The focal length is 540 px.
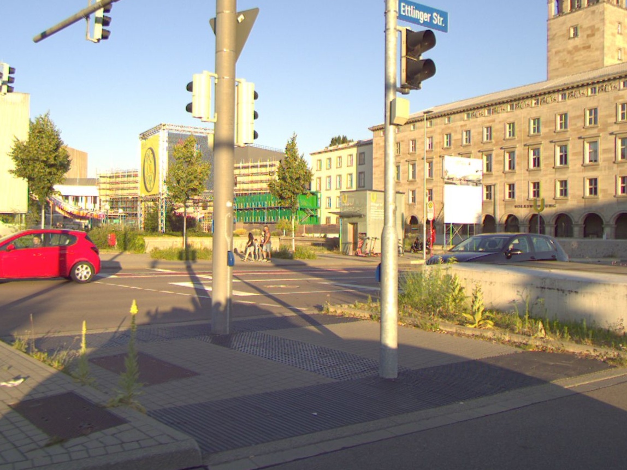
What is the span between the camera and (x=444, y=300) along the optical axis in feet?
29.2

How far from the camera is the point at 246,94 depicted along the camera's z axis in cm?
719

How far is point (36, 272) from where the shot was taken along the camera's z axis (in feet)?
44.1

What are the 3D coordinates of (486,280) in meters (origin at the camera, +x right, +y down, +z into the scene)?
(2.64, 0.67, 8.90)

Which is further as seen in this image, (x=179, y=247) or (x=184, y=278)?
(x=179, y=247)

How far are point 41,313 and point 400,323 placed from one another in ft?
19.0

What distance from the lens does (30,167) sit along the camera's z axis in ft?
75.2

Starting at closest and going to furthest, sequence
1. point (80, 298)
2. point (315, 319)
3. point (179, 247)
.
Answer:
point (315, 319)
point (80, 298)
point (179, 247)

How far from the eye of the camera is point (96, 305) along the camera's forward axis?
952 cm

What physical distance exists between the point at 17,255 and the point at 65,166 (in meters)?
11.6

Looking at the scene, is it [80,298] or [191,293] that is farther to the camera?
[191,293]

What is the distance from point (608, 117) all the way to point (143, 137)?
183ft

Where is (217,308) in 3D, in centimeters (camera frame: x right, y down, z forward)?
(-126, 91, 688)

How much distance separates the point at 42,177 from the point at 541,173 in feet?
221

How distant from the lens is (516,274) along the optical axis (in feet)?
28.4

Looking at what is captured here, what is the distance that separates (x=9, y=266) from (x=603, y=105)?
237 feet

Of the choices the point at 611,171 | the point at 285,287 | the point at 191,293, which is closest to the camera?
the point at 191,293

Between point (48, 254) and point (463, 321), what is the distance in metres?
10.9

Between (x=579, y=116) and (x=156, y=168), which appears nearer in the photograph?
(x=156, y=168)

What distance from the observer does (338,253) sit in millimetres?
36653

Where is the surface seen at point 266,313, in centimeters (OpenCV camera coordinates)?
(-80, 125, 891)

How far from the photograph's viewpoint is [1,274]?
12.9 meters

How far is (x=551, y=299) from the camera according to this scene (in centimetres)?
812
